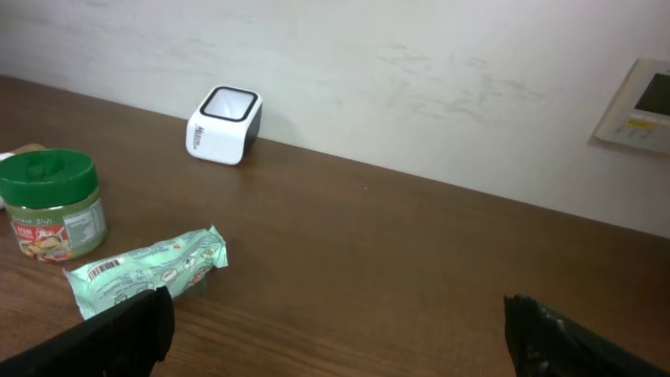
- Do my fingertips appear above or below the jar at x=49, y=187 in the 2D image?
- below
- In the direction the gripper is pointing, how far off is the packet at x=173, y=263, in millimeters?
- about 162 mm
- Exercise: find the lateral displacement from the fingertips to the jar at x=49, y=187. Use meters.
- left by 0.230 m
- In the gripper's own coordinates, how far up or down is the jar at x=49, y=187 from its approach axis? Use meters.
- down by 0.043 m
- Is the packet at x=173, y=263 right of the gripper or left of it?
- left
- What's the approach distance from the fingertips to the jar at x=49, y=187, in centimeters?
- about 17.4 cm
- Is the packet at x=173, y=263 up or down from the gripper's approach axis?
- down
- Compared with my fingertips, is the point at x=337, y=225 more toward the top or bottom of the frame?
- top
